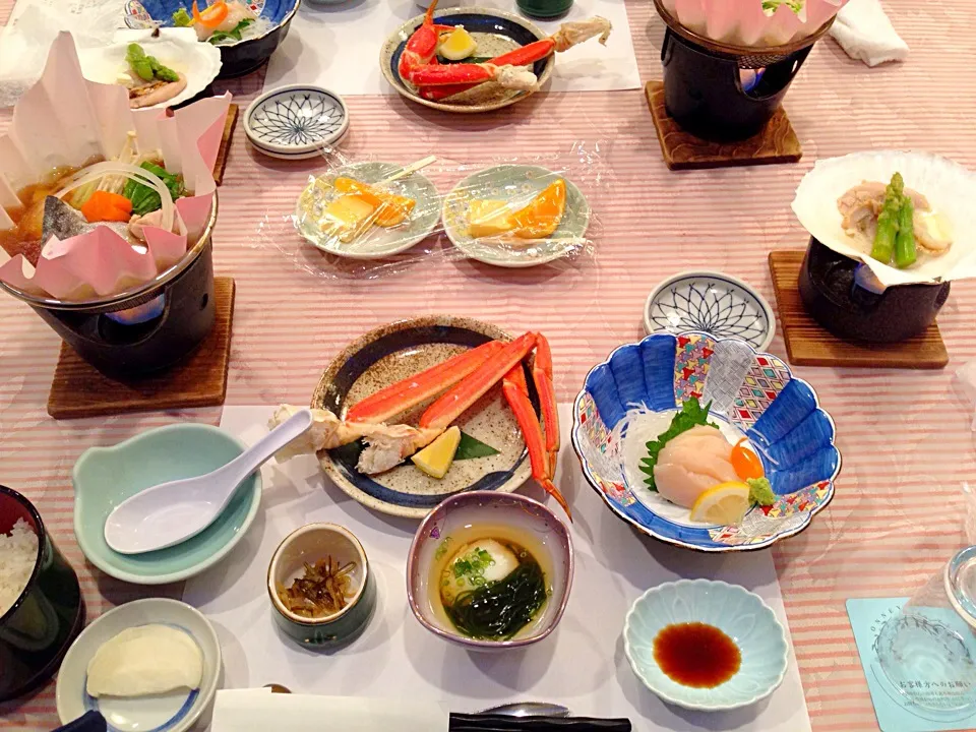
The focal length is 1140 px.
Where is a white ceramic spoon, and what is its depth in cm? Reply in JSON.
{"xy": [190, 498], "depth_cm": 69.5}
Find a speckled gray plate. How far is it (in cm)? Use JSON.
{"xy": [395, 366], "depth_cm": 76.4}
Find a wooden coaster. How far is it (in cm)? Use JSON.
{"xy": [151, 388], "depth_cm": 76.8}
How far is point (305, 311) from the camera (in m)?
0.823
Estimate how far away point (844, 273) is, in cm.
78.5
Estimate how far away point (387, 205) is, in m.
0.845
